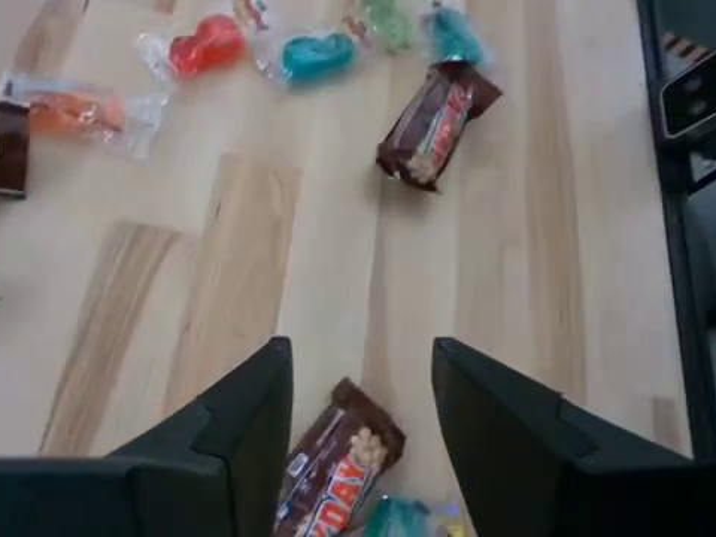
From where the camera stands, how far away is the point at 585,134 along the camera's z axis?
32.4 centimetres

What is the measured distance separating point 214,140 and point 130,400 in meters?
0.135

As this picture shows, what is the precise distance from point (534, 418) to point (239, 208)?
0.650 feet

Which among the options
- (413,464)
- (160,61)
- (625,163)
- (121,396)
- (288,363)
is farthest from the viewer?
(625,163)

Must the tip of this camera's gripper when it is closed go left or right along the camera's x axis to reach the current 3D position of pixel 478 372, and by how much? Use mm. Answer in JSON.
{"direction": "right", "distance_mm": 20}

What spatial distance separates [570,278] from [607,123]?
122 millimetres

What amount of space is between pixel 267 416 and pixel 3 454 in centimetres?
17.2

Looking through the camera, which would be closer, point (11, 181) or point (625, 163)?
point (11, 181)

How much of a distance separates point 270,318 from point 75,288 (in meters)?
0.089

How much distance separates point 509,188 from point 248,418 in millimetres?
258

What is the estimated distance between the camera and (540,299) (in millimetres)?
275

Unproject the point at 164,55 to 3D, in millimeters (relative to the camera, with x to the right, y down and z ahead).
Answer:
(-106, -116, 256)

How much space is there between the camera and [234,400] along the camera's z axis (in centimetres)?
7.2

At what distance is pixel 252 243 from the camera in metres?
0.237

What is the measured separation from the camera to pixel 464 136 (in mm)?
296

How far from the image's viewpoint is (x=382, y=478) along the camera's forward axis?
221mm

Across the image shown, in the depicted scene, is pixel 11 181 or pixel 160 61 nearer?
pixel 11 181

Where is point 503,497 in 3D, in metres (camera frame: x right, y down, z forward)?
(0.022, 0.035, 0.075)

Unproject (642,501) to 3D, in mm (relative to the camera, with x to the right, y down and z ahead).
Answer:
(27, 22, 48)

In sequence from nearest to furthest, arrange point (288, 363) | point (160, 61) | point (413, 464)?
point (288, 363)
point (413, 464)
point (160, 61)

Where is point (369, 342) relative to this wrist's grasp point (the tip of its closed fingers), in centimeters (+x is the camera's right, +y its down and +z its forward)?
(0.4, 1.6, 12.9)

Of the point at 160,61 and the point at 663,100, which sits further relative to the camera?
the point at 663,100

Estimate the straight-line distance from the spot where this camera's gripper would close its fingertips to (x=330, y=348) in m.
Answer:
0.125

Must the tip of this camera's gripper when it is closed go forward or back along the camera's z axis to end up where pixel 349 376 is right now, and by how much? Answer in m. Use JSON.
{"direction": "forward", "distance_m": 0.121}

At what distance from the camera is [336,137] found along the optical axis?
270 millimetres

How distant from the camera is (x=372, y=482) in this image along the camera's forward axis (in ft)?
0.683

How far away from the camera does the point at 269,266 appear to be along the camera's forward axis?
0.236 m
